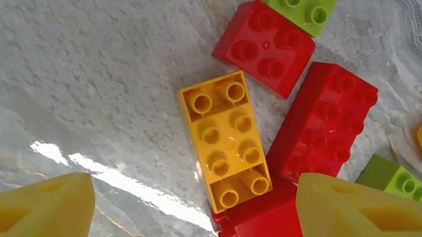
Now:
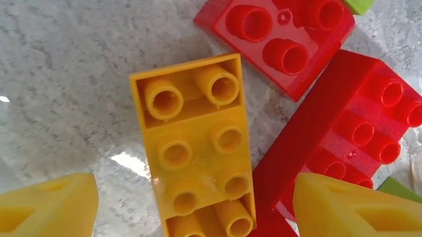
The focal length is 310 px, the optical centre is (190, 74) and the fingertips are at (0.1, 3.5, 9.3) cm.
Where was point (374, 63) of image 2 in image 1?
[333, 67]
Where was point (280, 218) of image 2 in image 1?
[288, 181]
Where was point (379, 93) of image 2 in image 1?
[339, 86]
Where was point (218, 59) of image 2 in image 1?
[230, 74]
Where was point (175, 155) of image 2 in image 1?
[211, 137]
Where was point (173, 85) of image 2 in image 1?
[204, 92]
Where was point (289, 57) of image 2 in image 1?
[273, 68]
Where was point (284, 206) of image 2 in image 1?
[289, 172]
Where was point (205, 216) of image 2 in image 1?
[235, 181]
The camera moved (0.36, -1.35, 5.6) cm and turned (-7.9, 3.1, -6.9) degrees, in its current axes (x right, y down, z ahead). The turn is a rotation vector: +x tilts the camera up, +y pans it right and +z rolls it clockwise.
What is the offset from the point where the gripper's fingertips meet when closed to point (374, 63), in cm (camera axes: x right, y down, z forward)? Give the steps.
Match in image 1: (333, 67)
Lens distortion: small
Corrected for the turn = (333, 67) rotated by (7.9, -3.1, 6.9) degrees = (317, 41)
Shift in x = 317 - 374 = -57 px
Pixels from centre = 317 - 190 = 127 px
Depth = (focal length · move right - pixels from centre · move ahead) / shift = (310 · 0.36 - 127 · 5.6) / (-57) = (111.6 - 711.2) / (-57) = -599.6 / (-57) = 10.5 cm
Right of the camera = (x - centre x) · depth / focal length = (374 - 190) · 10.5 / 310 = 6.2 cm
Down from the camera = (y - centre y) · depth / focal length = (63 - 74) · 10.5 / 310 = -0.4 cm
Offset = (right, down, depth) - fingertips = (6.2, -0.4, 10.5) - (0.1, 3.5, 9.3) = (6.1, -3.9, 1.2) cm
Is that point where the fingertips would close? no
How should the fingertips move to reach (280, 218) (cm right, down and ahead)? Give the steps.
Match in image 1: (288, 181)
Lens distortion: small
Corrected for the turn = (288, 181) rotated by (7.9, -3.1, 6.9) degrees = (256, 143)
Shift in y = 143 - 218 = -75 px
Pixels from centre = 143 - 74 = 69 px
Depth = (focal length · move down - pixels from centre · move ahead) / shift = (310 · (-1.35) - 69 · 5.6) / (-75) = (-418.5 - 386.4) / (-75) = -804.9 / (-75) = 10.7 cm
Right of the camera = (x - centre x) · depth / focal length = (280 - 190) · 10.7 / 310 = 3.1 cm
Down from the camera = (y - centre y) · depth / focal length = (218 - 74) · 10.7 / 310 = 5.0 cm
Offset = (right, down, depth) - fingertips = (3.1, 5.0, 10.7) - (0.1, 3.5, 9.3) = (3.0, 1.5, 1.4) cm
Is that point where the fingertips would close? no
